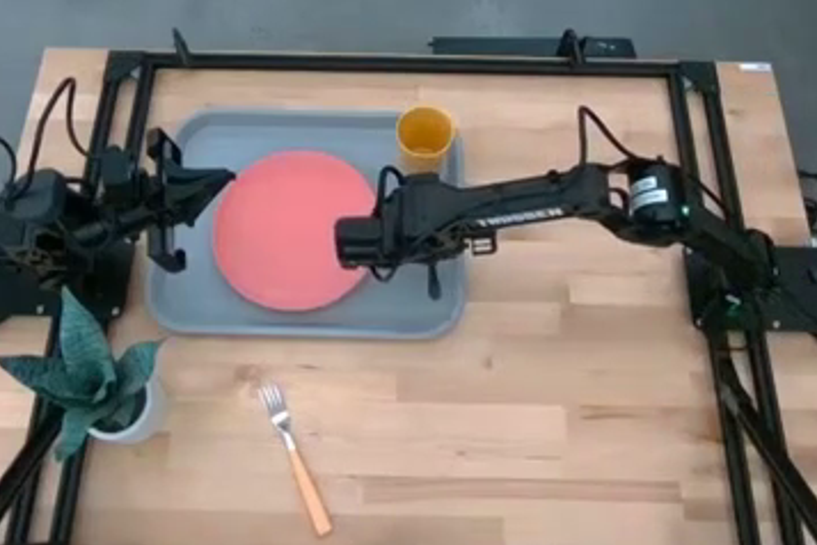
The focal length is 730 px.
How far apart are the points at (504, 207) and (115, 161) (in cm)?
42.4
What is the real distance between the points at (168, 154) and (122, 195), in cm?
10.9
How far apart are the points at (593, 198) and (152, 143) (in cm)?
51.1
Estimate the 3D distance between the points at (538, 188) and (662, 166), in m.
0.138
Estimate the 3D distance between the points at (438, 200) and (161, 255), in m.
0.302
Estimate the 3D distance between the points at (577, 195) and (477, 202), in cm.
10.6
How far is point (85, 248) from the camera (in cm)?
85.0
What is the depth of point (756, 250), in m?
0.904
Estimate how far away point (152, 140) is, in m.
0.870
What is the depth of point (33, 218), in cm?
76.6
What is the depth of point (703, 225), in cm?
80.2
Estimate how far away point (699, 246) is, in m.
0.828
